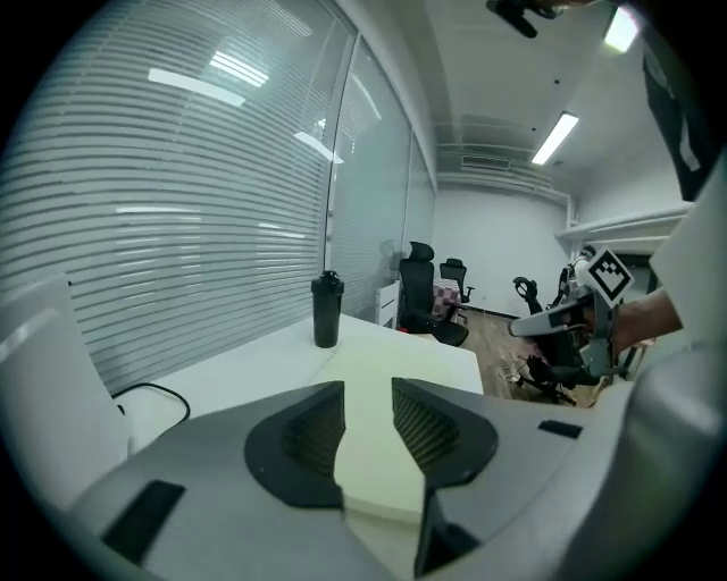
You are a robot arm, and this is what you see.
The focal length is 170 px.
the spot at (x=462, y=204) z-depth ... 3197 millimetres
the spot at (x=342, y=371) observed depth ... 384 millimetres
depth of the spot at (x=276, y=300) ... 527 millimetres
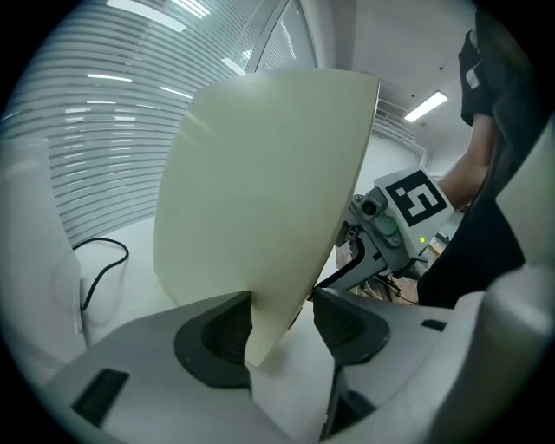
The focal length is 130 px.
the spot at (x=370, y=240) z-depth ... 132 millimetres
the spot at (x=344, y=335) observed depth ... 53 millimetres
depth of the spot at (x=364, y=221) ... 138 millimetres
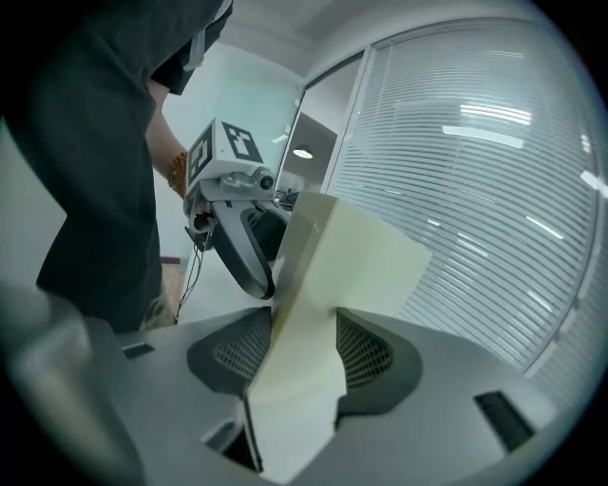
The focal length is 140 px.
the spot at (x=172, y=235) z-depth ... 1262 millimetres
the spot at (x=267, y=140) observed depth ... 1335 millimetres
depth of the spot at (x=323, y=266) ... 95 millimetres
